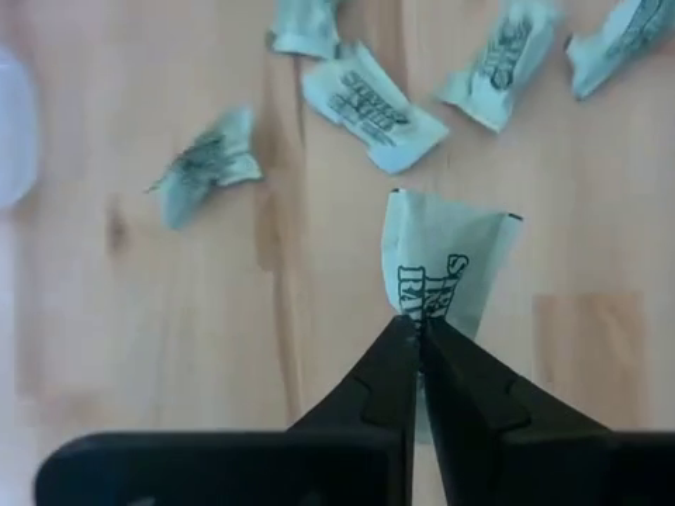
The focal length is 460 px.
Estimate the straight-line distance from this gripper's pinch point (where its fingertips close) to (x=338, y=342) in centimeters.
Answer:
8.1

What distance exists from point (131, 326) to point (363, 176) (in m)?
0.116

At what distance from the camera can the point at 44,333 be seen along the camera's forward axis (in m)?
0.205

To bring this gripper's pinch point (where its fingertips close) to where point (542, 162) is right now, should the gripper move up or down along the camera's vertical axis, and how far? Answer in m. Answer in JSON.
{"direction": "up", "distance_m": 0.056}

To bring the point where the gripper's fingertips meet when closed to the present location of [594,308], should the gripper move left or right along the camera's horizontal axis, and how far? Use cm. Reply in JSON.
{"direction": "right", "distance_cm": 8.1}

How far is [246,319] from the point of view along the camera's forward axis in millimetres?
191

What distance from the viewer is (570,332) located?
171mm

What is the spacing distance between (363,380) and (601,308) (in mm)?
139

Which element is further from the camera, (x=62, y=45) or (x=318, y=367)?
(x=62, y=45)

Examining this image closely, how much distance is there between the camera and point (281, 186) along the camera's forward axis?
19.1 cm

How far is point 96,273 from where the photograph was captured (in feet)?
0.663

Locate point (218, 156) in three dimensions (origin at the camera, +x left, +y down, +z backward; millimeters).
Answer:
(47, -39, -188)

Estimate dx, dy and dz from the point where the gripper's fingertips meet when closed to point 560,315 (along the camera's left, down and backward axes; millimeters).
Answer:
(-68, 5, -64)

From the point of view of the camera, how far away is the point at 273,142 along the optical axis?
0.630ft

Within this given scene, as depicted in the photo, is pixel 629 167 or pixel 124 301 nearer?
pixel 629 167

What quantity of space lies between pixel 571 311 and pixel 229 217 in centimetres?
14.3

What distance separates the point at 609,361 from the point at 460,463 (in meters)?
0.130

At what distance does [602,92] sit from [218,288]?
6.88 inches

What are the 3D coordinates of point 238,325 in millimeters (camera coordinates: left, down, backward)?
(40, 30, -192)

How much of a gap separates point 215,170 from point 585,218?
149 millimetres

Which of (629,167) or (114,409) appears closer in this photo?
(629,167)

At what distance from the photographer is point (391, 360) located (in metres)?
0.080

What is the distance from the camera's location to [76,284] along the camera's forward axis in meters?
0.203

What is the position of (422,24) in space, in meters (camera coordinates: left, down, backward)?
(-0.035, -0.094, -0.184)

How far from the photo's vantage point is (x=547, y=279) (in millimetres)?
173
